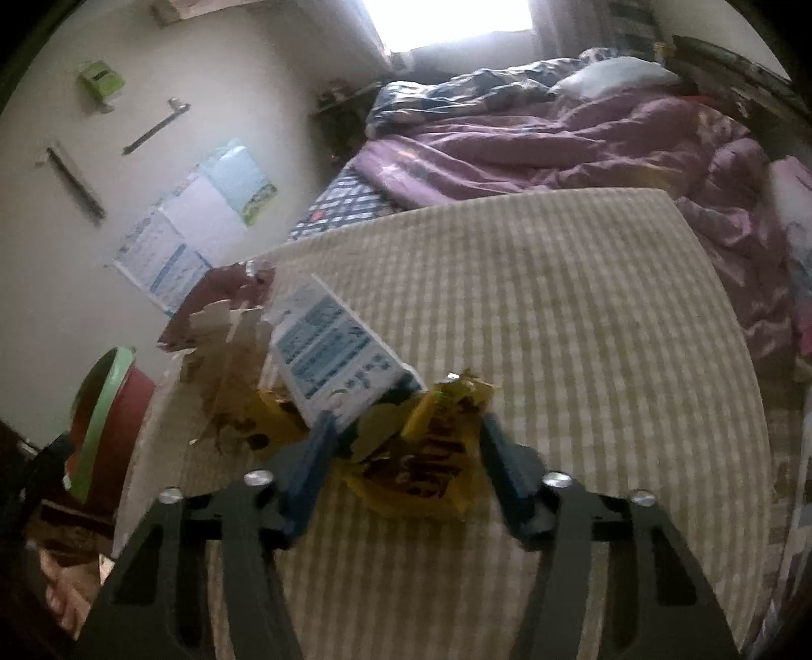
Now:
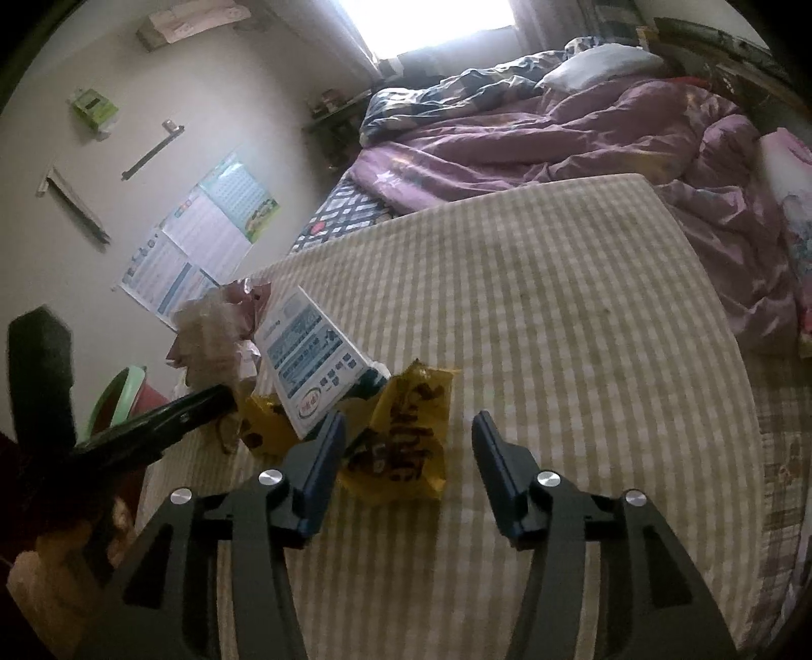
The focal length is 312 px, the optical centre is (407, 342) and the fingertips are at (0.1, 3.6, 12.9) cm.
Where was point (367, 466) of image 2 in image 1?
[387, 476]
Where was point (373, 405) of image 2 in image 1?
[405, 412]
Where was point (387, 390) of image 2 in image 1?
[427, 399]
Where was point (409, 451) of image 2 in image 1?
[434, 464]
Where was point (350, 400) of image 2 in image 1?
[381, 405]
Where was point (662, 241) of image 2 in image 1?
[688, 261]
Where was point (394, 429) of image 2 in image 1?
[424, 440]
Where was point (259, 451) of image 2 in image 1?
[261, 452]
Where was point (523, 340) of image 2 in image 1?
[555, 350]
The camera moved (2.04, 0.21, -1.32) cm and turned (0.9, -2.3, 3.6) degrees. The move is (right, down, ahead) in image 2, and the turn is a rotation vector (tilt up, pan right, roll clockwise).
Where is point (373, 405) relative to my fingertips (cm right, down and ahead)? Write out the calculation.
Same point in image 1: (405, 412)
Lens distortion: small
With the camera's turn undone = (405, 412) rotated by (-0.9, 2.3, -3.6) degrees = (422, 417)
Parallax in x = 422 - 373 = 49 px
Pixels from centre = 422 - 407 = 15 px
Depth = (focal length * move right - pixels from centre * move ahead) / parallax = (312 * 2.04 - 15 * (-1.32)) / 49 = (636.48 - (-19.8)) / 49 = 656.28 / 49 = 13.4 cm
Right of the camera = (x - centre x) * depth / focal length = (373 - 407) * 13.4 / 312 = -1.5 cm
Down from the camera = (y - centre y) * depth / focal length = (405 - 342) * 13.4 / 312 = 2.7 cm
From the fingertips = (right, down, depth) - fingertips = (-1.5, 2.7, 13.4) - (0.1, 3.6, 12.9) = (-1.6, -0.9, 0.5) cm
Would closing now pinch that exact spot? maybe
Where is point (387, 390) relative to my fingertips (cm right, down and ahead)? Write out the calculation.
Same point in image 1: (427, 399)
Lens distortion: small
With the camera's turn undone = (427, 399) rotated by (-0.9, 2.3, -3.6) degrees = (443, 403)
Parallax in x = 443 - 387 = 56 px
Pixels from centre = 443 - 407 = 36 px
Depth = (focal length * move right - pixels from centre * move ahead) / parallax = (312 * 2.04 - 36 * (-1.32)) / 56 = (636.48 - (-47.52)) / 56 = 684 / 56 = 12.2 cm
Right of the camera = (x - centre x) * depth / focal length = (387 - 407) * 12.2 / 312 = -0.8 cm
Down from the camera = (y - centre y) * depth / focal length = (390 - 342) * 12.2 / 312 = 1.9 cm
From the fingertips = (right, down, depth) - fingertips = (-0.8, 1.9, 12.2) - (0.1, 3.6, 12.9) = (-0.9, -1.7, -0.7) cm
Would closing now pinch that exact spot? no
